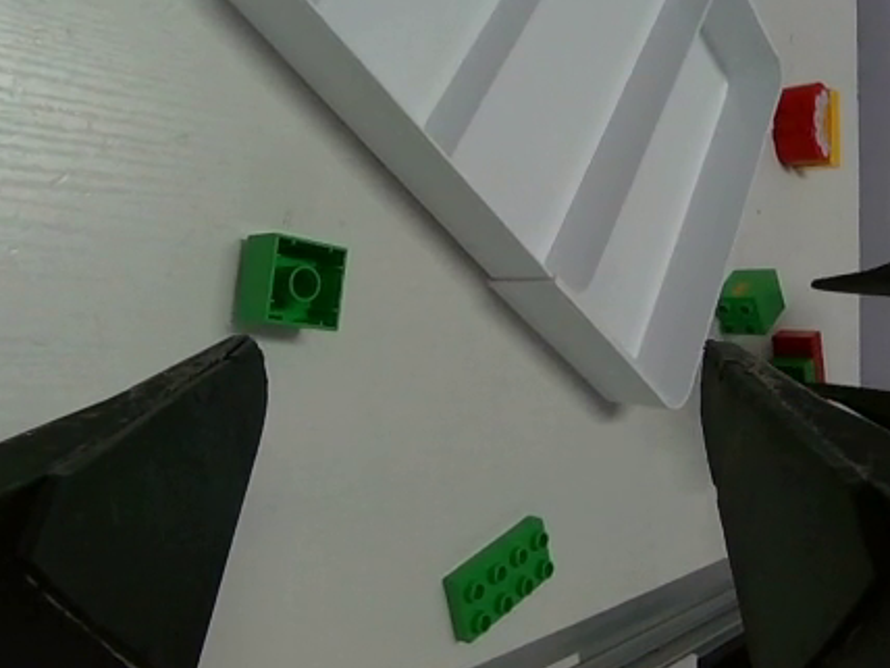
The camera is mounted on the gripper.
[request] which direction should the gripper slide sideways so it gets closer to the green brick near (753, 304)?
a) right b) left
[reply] a)
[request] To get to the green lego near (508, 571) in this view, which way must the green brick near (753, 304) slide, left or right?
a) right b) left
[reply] b)
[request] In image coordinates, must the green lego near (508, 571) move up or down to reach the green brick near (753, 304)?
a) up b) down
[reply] a)
